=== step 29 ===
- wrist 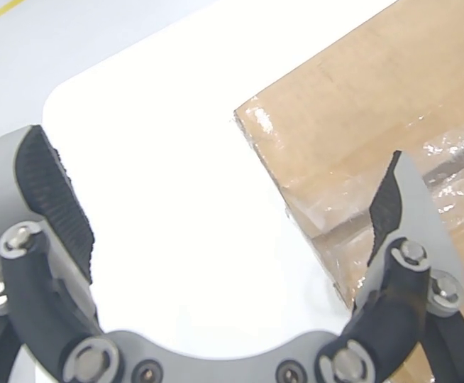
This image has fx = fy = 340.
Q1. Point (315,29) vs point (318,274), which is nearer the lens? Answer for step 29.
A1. Point (318,274), it seems.

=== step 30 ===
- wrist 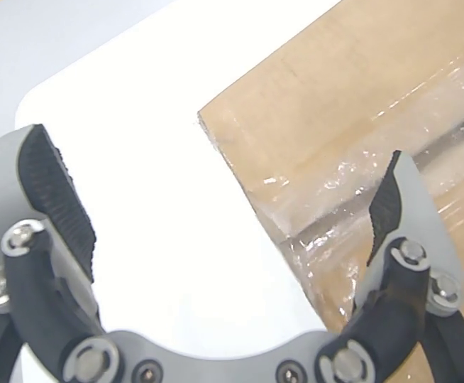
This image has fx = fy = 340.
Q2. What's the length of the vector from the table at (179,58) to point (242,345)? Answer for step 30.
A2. About 37.4 centimetres.

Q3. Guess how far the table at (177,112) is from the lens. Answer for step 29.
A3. Maybe 48.5 centimetres.

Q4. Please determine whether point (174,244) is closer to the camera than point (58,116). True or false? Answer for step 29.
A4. true

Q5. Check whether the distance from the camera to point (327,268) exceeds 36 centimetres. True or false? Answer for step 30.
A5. false

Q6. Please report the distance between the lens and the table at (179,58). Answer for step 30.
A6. That's 47.4 centimetres.

